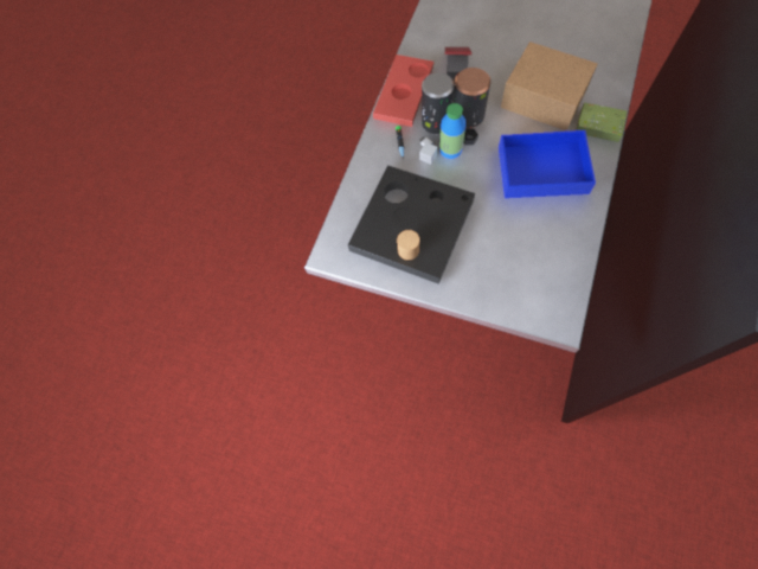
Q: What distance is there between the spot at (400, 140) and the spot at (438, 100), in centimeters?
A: Approx. 12.8 cm.
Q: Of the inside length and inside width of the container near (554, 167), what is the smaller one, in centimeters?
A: Approx. 12.3 cm.
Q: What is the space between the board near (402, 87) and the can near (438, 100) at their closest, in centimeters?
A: Approx. 1.7 cm.
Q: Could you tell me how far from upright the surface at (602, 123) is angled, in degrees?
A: Approx. 89 degrees.
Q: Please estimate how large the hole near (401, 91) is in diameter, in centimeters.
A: Approx. 4.6 cm.
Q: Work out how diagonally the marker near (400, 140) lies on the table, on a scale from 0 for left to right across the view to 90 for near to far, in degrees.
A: Approx. 84 degrees.
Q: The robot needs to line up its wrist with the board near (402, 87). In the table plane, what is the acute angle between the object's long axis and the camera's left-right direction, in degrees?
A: Approx. 72 degrees.
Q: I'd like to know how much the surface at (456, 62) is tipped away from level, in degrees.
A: Approx. 0 degrees.
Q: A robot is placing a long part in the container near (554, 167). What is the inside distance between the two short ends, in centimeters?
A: Approx. 16.6 cm.
